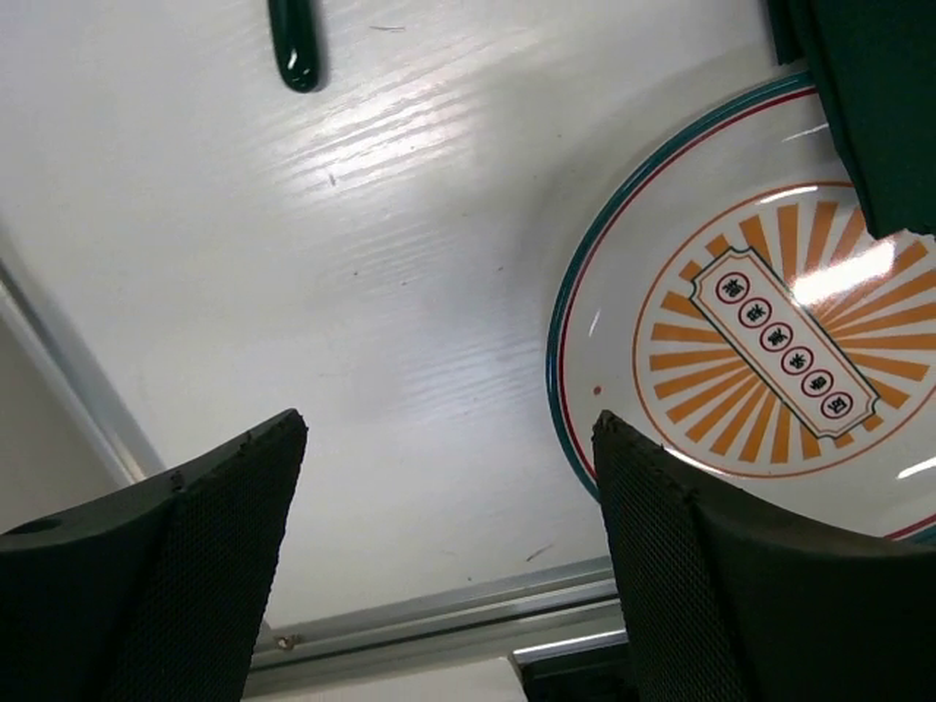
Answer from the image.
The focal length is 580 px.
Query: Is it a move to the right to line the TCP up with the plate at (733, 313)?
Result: yes
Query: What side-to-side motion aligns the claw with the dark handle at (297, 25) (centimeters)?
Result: left by 5.2
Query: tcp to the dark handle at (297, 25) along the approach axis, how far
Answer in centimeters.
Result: 12.3
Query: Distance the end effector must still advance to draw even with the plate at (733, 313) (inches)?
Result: 2.9
